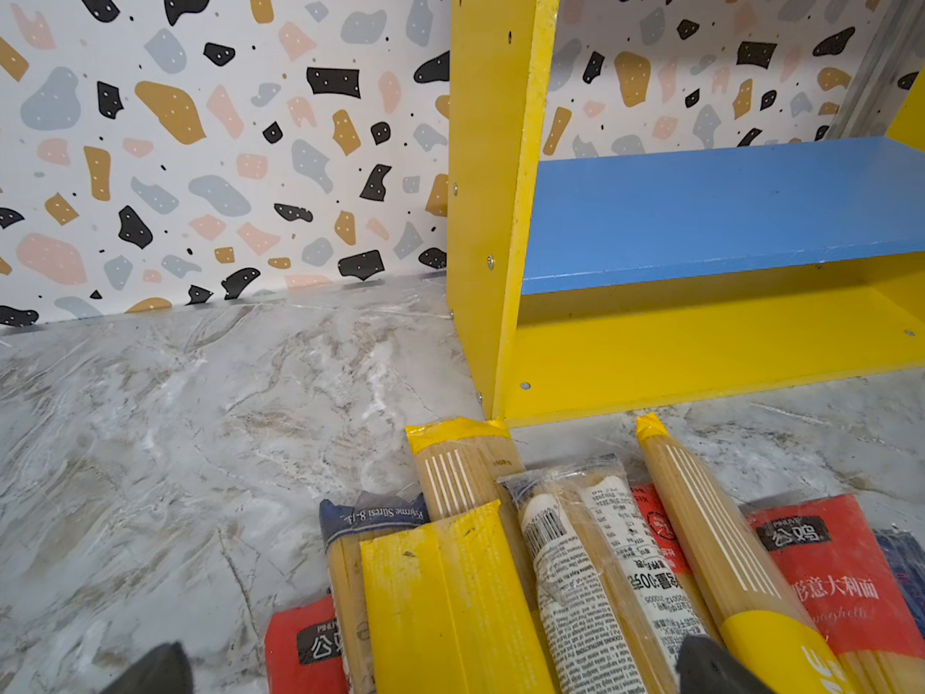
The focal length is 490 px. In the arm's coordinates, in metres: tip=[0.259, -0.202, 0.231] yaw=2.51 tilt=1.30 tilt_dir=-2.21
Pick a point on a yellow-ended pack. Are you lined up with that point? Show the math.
Yellow-ended pack: pixel (451, 654)
Where the gripper would land if it went straight down: below the image
Gap right in the image ~ 0.013 m
Gap up in the image ~ 0.062 m
Image right, in the arm's axes = (cos(yaw), sin(yaw)) = (cos(2.51), sin(2.51)) = (-0.807, 0.590)
Image up, in the arm's axes = (-sin(yaw), cos(yaw)) = (-0.590, -0.807)
Move = gap right * image right + gap up * image up = 0.013 * (-0.807, 0.590) + 0.062 * (-0.590, -0.807) = (-0.047, -0.042) m
Goal = tip + move = (0.259, -0.202) + (-0.047, -0.042) = (0.212, -0.244) m
Distance to move = sqrt((-0.047)**2 + (-0.042)**2) = 0.063 m
Lined up (within 0.02 m)? 0.063 >= 0.02, so no
